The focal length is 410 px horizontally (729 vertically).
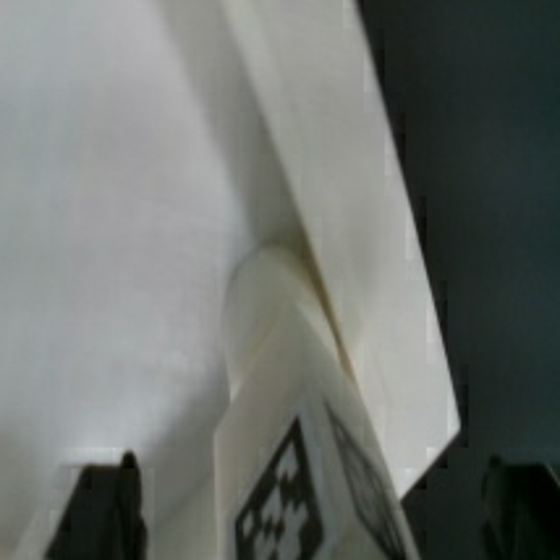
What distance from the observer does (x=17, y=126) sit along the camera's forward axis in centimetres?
11.7

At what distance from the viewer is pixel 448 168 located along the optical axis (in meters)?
0.150

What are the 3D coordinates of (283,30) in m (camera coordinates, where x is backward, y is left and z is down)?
(-0.100, -0.001, -0.034)

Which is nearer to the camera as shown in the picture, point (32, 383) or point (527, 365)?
point (32, 383)

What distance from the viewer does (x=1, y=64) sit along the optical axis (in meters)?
0.112

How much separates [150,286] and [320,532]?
8.4 cm

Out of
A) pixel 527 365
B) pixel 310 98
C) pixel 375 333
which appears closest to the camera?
pixel 310 98

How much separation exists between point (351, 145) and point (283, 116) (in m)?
0.019

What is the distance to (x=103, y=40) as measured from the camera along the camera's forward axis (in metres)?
0.116

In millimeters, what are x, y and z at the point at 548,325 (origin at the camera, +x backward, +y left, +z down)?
(-177, -115, 11)

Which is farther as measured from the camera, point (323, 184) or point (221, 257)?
point (221, 257)

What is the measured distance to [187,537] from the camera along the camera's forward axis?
0.486 ft

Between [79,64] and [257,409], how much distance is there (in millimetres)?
74

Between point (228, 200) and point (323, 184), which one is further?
point (228, 200)

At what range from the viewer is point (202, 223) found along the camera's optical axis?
0.440 ft

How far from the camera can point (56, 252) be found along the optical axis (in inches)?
4.98

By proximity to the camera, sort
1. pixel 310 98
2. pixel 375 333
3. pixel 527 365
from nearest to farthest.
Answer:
pixel 310 98 < pixel 375 333 < pixel 527 365

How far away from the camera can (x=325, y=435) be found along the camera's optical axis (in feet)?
0.267

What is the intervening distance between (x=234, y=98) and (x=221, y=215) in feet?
0.071

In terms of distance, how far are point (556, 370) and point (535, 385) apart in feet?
0.035

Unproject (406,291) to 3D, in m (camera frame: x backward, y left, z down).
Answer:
(-0.125, -0.039, 0.002)

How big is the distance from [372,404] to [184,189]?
0.071 m

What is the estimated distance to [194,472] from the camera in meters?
0.155
